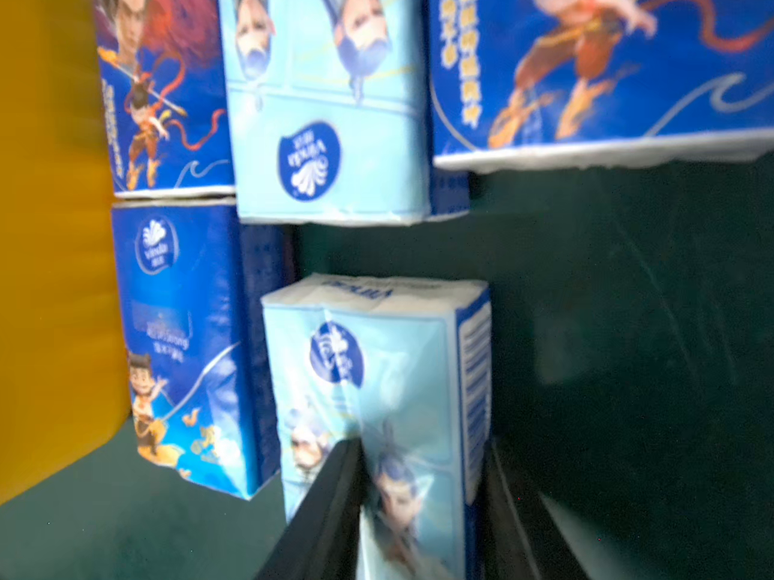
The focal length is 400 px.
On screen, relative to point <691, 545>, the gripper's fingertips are higher.
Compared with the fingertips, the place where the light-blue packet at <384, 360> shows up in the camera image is higher.
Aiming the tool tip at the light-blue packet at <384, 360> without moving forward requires 0 centimeters left and 3 centimeters up.
